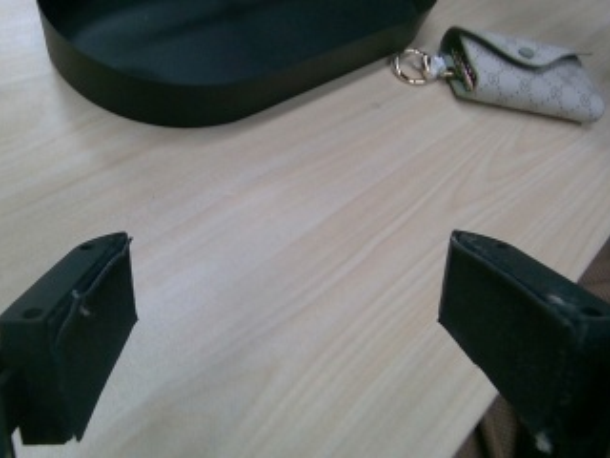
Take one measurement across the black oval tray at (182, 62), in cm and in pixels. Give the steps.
True span ≈ 19.5 cm
Edge pixels: (54, 62), (368, 62)
Span in the image = 368 − 54 = 314 px
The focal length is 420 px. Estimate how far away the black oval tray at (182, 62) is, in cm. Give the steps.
Depth = focal length × true span / span in the image = 420 × 19.5 / 314 = 26.1 cm
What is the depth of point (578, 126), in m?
0.30
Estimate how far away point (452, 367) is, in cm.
18.2
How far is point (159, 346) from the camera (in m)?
0.16
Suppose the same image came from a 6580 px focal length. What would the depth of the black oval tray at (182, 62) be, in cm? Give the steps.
Depth = focal length × true span / span in the image = 6580 × 19.5 / 314 = 408.6 cm
